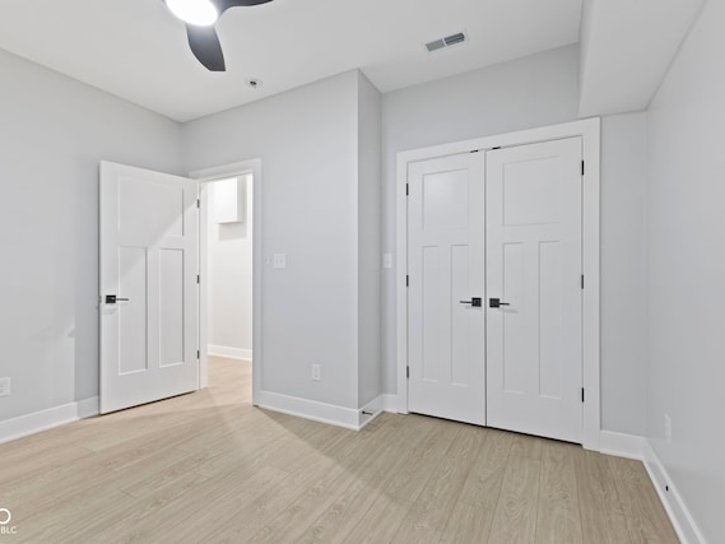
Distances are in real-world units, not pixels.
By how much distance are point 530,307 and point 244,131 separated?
2809mm

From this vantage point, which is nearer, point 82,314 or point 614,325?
point 614,325

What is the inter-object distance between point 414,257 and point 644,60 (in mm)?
1752

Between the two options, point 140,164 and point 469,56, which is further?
point 140,164

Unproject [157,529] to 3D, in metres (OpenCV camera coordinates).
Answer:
(-0.91, 1.15, 1.64)

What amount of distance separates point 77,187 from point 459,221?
302 cm

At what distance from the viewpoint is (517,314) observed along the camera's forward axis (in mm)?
2545

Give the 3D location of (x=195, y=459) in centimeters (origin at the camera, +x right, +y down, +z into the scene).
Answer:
(-103, 115, 226)

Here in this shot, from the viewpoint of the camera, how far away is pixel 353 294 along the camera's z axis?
275cm

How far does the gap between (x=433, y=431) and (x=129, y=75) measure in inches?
140

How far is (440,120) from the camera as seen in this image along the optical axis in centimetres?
285

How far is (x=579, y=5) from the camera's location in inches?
81.4

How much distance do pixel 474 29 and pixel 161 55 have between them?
216cm

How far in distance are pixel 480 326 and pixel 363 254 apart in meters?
1.02

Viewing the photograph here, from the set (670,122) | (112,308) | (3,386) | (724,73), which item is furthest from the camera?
(112,308)

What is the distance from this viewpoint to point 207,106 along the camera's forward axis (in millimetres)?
3363

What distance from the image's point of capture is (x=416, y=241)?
2.91 meters

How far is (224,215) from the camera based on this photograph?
5026 millimetres

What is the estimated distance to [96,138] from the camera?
10.0ft

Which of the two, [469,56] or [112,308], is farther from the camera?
[112,308]

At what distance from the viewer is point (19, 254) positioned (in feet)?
8.60

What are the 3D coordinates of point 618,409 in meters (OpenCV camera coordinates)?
(1.60, 0.86, 2.27)

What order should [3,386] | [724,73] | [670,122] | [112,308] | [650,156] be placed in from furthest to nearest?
[112,308]
[3,386]
[650,156]
[670,122]
[724,73]
